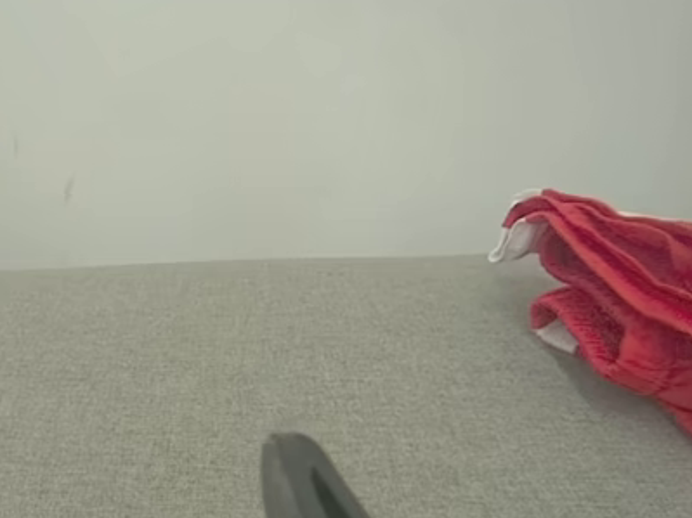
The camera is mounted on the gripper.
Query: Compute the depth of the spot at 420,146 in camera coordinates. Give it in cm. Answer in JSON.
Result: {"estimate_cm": 62.4}
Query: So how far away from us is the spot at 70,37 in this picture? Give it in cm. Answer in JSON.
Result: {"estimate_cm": 57.3}
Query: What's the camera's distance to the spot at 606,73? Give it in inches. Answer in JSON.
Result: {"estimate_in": 24.5}
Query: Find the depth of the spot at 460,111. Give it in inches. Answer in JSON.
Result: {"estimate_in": 24.4}
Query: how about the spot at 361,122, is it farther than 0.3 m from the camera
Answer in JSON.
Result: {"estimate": true}
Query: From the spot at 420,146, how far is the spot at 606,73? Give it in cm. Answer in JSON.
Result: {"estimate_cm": 11.8}
